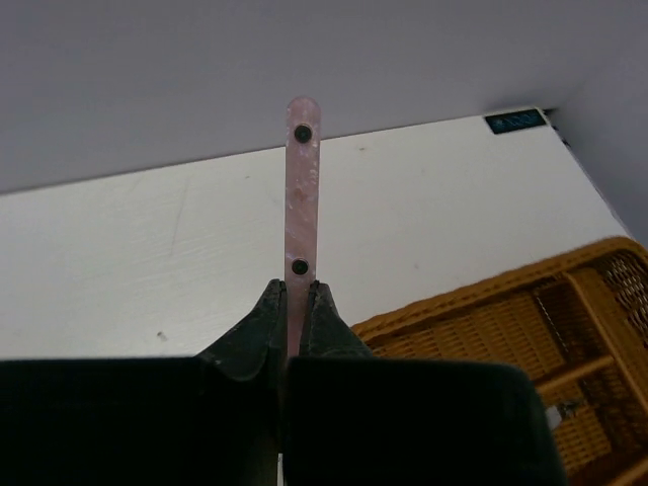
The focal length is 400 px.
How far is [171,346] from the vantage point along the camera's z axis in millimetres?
336

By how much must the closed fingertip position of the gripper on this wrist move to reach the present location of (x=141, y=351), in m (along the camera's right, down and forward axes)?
(-0.140, 0.071, 0.179)

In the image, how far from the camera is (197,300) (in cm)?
35.7

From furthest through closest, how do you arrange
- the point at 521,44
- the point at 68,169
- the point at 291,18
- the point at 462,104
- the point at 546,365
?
the point at 462,104, the point at 521,44, the point at 546,365, the point at 68,169, the point at 291,18

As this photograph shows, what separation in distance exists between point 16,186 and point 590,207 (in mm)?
666

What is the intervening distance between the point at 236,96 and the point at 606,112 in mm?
544

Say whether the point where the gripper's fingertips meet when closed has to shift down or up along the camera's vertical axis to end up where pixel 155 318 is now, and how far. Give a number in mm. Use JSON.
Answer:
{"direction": "down", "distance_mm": 45}

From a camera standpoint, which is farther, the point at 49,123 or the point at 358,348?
the point at 49,123

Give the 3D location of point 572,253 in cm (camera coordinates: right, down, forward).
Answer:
(26.5, 0.7, 40.7)

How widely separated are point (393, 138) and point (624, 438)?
393 millimetres

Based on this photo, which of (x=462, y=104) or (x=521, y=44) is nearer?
(x=521, y=44)

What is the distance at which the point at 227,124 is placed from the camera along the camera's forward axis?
39.1cm

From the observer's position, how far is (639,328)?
44.7 centimetres

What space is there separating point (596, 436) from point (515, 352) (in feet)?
0.351

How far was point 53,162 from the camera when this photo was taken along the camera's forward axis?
349 mm

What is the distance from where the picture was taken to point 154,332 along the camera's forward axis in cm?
33.8

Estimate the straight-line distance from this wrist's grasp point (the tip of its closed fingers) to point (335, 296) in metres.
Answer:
0.244

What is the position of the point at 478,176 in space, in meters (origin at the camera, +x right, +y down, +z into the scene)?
(0.206, -0.089, 0.504)

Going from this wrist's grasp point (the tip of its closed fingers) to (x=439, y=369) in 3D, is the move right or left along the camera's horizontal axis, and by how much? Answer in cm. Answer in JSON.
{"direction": "right", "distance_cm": 1.6}

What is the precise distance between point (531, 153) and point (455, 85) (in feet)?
0.525

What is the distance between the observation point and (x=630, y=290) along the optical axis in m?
0.448

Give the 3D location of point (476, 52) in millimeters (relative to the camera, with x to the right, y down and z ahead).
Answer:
(178, -217, 438)

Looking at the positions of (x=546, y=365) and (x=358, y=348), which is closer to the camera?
(x=358, y=348)

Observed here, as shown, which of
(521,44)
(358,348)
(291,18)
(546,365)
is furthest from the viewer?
(521,44)

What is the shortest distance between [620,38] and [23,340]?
2.488ft

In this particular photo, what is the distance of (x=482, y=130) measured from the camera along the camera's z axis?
544 millimetres

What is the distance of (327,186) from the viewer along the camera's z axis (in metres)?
0.443
